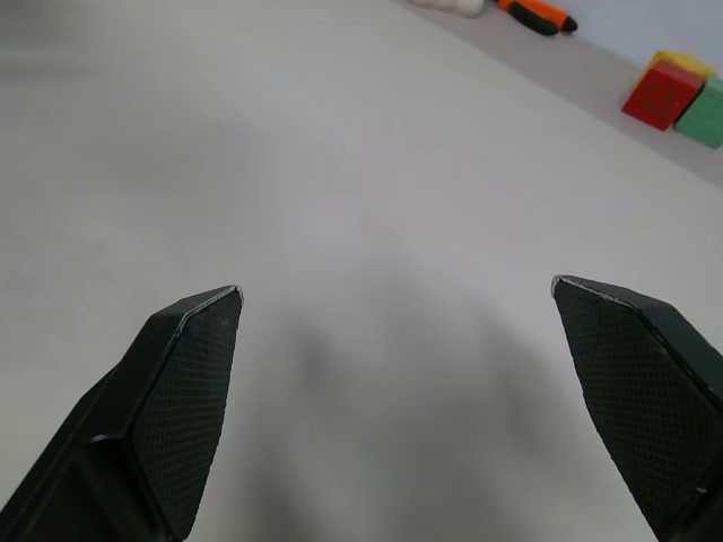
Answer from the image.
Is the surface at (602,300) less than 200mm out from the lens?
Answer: Yes.
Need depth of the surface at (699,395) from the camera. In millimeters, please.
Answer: Somewhere near 60mm.
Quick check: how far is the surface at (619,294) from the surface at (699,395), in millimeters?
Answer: Looks like 25mm.
